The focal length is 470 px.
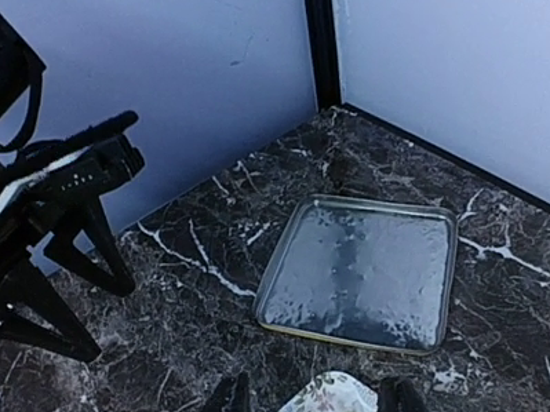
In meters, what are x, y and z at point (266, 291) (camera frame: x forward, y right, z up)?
(0.475, -0.009, -0.087)

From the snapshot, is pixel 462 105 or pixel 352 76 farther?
pixel 352 76

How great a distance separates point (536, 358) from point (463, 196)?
224mm

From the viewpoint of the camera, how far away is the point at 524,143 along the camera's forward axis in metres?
0.506

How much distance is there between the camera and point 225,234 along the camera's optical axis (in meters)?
0.553

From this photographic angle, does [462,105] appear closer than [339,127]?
Yes

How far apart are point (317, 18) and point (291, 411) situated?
21.14 inches

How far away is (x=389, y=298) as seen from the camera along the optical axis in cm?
44.4

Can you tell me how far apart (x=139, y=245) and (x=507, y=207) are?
43.9 cm

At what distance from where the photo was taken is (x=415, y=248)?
0.482 metres

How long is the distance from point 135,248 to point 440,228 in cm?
35.6

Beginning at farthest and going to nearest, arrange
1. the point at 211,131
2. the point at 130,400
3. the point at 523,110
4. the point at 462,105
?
the point at 211,131 > the point at 462,105 > the point at 523,110 > the point at 130,400

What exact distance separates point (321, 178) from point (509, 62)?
0.270 m

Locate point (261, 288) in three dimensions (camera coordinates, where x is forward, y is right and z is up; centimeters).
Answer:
(47.7, -1.4, -8.4)

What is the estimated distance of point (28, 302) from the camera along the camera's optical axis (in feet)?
0.803

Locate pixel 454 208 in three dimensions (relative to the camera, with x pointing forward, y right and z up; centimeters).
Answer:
(51.8, 20.6, -0.6)

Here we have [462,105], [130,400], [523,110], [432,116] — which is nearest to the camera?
[130,400]

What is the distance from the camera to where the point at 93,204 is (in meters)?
0.318

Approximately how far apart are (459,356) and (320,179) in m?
0.289

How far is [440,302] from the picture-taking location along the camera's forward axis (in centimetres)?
43.0

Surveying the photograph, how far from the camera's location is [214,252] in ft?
1.749

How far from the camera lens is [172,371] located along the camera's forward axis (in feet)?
1.404

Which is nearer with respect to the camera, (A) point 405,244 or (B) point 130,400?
(B) point 130,400
